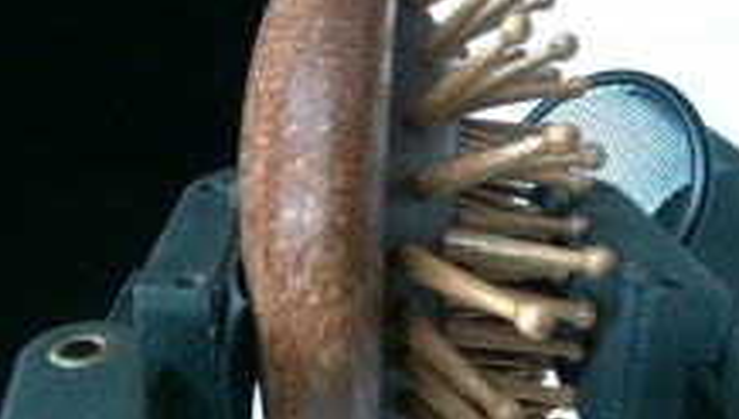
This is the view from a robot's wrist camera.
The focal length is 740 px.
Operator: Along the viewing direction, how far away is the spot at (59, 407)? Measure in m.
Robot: 0.062
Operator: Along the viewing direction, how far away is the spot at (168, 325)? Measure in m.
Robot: 0.073
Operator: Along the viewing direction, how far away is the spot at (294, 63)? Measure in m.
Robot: 0.073
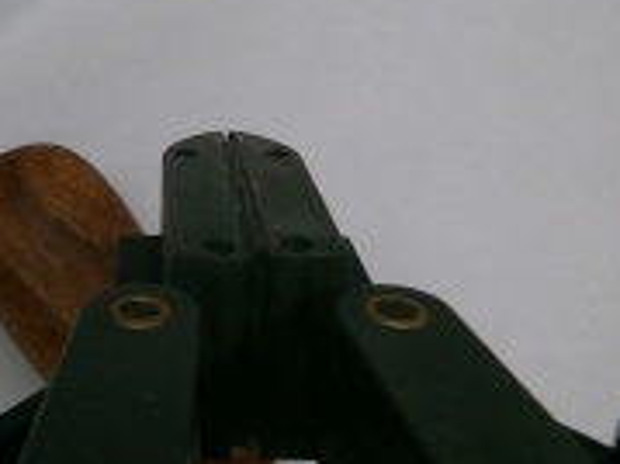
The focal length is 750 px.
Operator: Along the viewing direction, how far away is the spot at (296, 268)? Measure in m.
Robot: 0.083
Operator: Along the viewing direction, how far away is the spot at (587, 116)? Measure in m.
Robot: 0.194
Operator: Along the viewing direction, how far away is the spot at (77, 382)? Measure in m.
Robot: 0.062
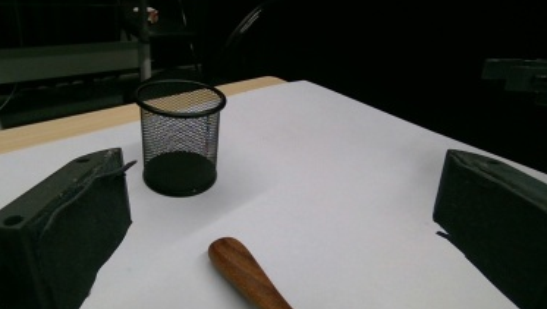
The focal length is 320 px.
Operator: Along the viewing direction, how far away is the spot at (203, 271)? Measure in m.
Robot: 0.260
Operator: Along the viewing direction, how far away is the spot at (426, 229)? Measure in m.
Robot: 0.356
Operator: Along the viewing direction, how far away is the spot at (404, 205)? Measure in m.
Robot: 0.387
